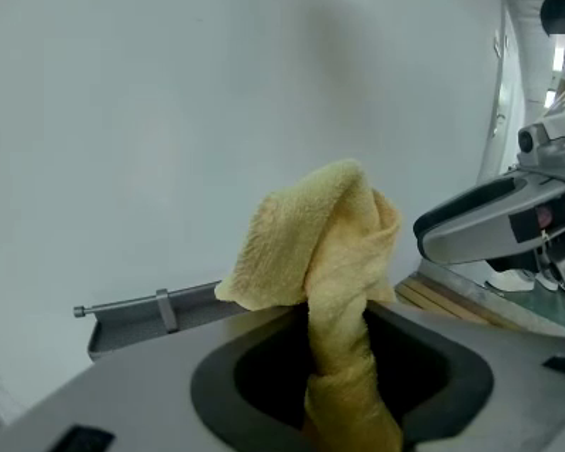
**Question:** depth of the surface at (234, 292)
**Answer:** Roughly 9.8 cm

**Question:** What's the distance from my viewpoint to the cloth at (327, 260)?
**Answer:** Roughly 8.5 cm

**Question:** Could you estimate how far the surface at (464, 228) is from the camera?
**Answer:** Roughly 9.6 cm

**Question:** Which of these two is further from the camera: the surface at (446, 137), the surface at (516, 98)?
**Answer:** The surface at (516, 98)

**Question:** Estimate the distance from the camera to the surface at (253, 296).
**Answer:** Roughly 9.5 cm

